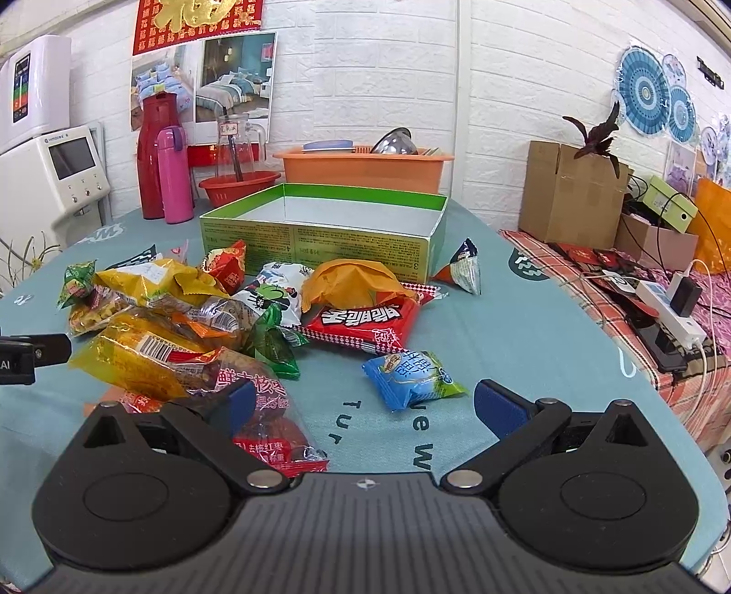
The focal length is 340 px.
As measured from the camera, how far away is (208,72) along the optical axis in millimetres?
605

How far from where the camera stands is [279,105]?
2.252ft

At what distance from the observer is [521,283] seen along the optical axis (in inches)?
14.89

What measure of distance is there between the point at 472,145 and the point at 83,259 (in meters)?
0.879

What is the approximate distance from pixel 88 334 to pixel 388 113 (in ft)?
2.411

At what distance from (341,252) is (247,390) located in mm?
230

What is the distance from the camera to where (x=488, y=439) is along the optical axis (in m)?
0.189

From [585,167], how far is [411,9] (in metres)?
0.557

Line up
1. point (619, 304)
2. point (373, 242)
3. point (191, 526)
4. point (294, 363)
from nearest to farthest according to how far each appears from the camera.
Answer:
point (191, 526) → point (294, 363) → point (373, 242) → point (619, 304)

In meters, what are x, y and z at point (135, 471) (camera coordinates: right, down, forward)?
(-0.045, 0.034, 0.048)

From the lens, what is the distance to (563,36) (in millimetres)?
601

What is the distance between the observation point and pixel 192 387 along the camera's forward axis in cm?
17.2

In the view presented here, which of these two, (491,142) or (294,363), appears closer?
(294,363)

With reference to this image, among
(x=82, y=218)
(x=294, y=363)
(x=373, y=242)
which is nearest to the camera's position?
(x=294, y=363)

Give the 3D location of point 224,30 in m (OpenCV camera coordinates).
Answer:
(-0.334, -0.622, 0.561)

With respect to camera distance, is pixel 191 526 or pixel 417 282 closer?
pixel 191 526

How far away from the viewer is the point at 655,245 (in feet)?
2.080

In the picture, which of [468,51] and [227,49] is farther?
[468,51]

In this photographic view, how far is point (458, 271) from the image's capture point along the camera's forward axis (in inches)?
13.81

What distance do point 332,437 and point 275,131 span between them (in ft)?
2.404

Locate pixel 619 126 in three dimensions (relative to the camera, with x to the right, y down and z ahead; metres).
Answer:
(0.758, -0.513, 0.721)

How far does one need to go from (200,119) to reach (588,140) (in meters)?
0.937

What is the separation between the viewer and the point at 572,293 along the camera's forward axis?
0.526 metres
